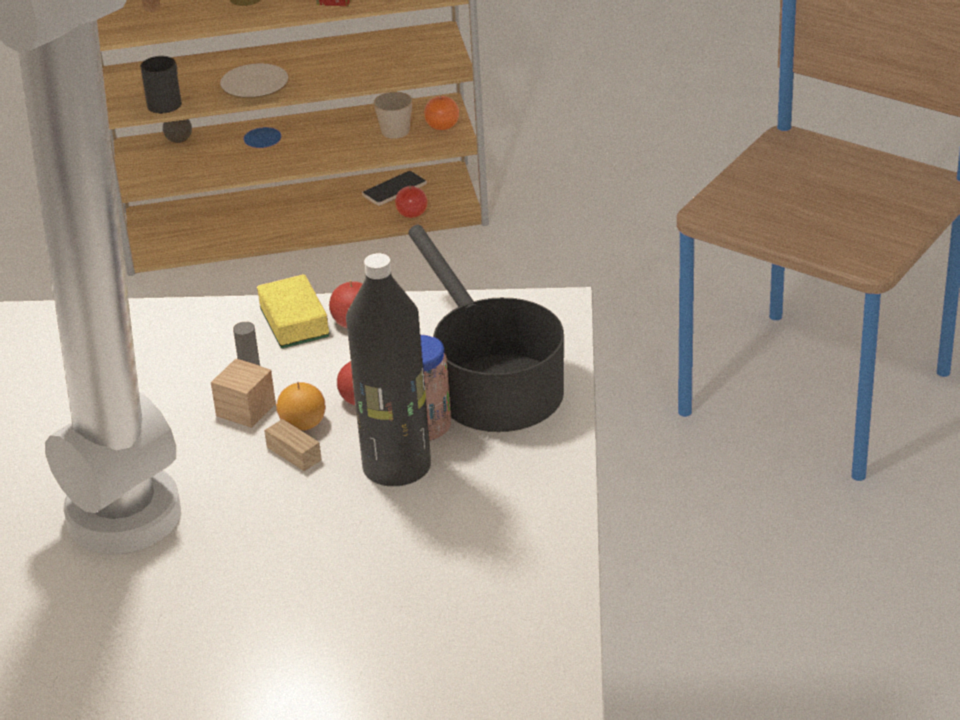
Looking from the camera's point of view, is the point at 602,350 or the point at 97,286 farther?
the point at 602,350

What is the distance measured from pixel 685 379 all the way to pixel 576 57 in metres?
1.51

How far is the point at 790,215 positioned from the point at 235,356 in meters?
1.38

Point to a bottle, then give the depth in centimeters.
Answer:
[388,378], 247.0 centimeters

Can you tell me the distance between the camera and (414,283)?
4.50 meters

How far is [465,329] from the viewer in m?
2.73

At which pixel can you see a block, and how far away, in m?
[243, 392], 2.649 m

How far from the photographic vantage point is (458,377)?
2615 millimetres

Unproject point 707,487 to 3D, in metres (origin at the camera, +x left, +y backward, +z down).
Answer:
(-0.432, -3.907, 0.242)

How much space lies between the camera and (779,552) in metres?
3.75

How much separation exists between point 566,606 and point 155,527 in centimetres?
51.1

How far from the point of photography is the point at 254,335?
274.6 centimetres

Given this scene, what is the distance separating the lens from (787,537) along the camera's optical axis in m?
3.78

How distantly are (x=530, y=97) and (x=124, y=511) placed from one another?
283.0cm

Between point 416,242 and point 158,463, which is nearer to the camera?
point 158,463

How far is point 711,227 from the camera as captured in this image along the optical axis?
3.79 m

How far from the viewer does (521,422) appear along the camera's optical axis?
2.64 metres

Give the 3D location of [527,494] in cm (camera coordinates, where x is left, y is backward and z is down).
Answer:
(-5.9, -254.7, 16.7)
